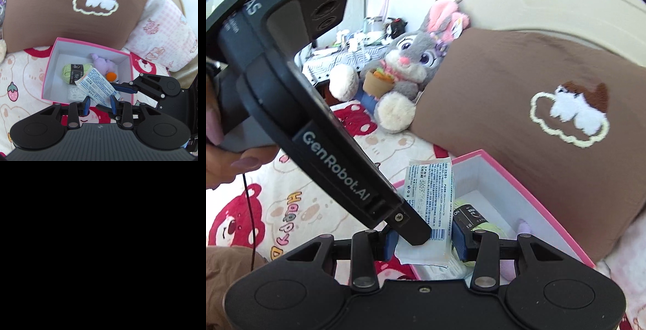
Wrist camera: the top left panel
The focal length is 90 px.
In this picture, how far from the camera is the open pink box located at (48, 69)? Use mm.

250 mm.

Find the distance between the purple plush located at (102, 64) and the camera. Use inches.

14.4 in.

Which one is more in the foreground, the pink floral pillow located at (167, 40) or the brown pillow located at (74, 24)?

The brown pillow.

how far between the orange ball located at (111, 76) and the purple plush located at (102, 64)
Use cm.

6.1 cm.

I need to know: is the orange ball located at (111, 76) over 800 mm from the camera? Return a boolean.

False

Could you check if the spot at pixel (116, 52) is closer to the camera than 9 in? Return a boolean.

False

